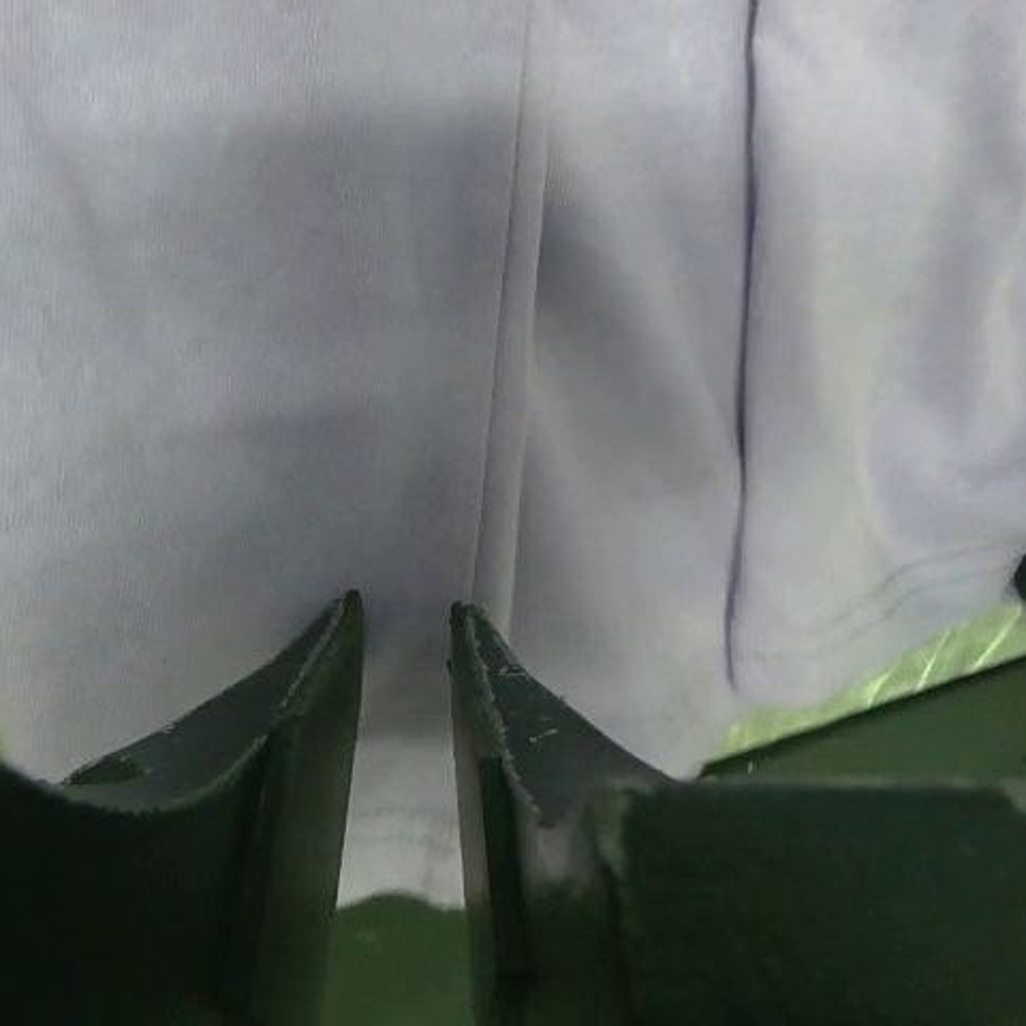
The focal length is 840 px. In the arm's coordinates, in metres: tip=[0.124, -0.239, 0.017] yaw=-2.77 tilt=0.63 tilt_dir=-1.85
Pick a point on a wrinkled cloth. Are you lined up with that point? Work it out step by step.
Wrinkled cloth: at (680, 332)
Where the gripper would land if lowered vertically: (393, 604)
Offset right in the picture ≈ 0.057 m
Offset up in the picture ≈ 0.047 m
Picture right, in the arm's axes = (cos(yaw), sin(yaw)) = (cos(-2.77), sin(-2.77)) = (-0.932, -0.363)
Picture up, in the arm's axes = (-sin(yaw), cos(yaw)) = (0.363, -0.932)
Move = offset right × picture right + offset up × picture up = 0.057 × (-0.932, -0.363) + 0.047 × (0.363, -0.932) = (-0.036, -0.064) m
New position = tip + move = (0.124, -0.239) + (-0.036, -0.064) = (0.088, -0.303) m
Length of the move = √((-0.036)² + (-0.064)²) = 0.073 m
Lined up (within 0.02 m)? 0.073 ≥ 0.02, so no
